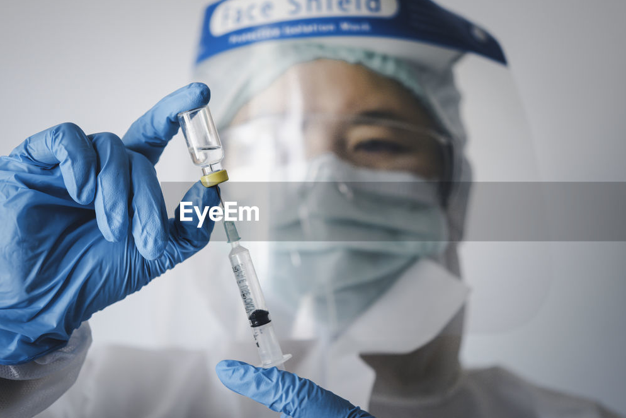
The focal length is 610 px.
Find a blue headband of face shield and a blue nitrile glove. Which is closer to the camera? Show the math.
Blue headband of face shield: at (338, 16), depth ≈ 44.0 cm
Blue nitrile glove: at (70, 236), depth ≈ 30.1 cm
Comparison: 30.1 < 44.0
Answer: blue nitrile glove
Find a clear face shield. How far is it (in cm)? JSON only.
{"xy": [364, 169], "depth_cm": 43.8}
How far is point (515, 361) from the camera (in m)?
0.474
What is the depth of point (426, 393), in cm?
45.0
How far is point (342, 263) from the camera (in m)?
0.443
